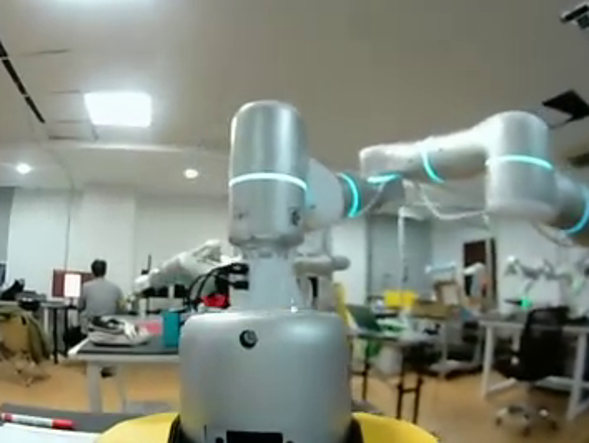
Question: Along the optical axis, what's the offset from the probe near column 265, row 405 to pixel column 488, row 417?
Answer: The gap is 207 centimetres.

Question: Along the optical axis, what's the offset from pixel column 98, row 410 to pixel column 40, row 117?
Answer: The gap is 159 centimetres.

Question: Along the optical axis, what's the offset from pixel column 330, row 189 to pixel column 330, row 157?
Answer: The gap is 364 centimetres.

Question: Along the optical axis, what's the offset from pixel column 32, row 15 to pixel column 430, row 315?
Answer: The gap is 243 centimetres.

Question: What is the true 3D distance from the probe near column 265, row 405 to pixel column 98, row 410?
Answer: I'd say 151 centimetres.

